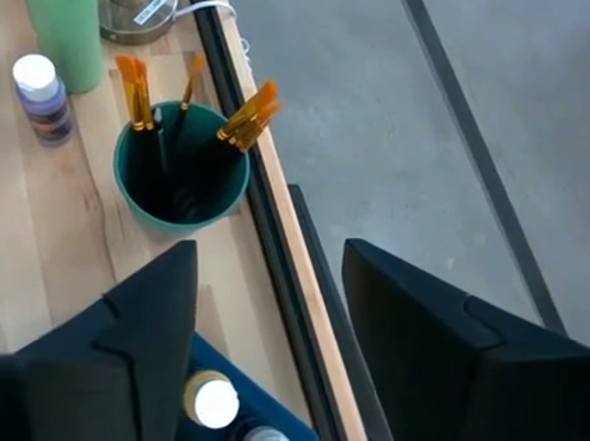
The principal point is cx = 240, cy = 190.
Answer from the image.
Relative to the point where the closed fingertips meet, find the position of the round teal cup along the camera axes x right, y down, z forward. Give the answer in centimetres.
(-5.3, -3.3, 23.4)
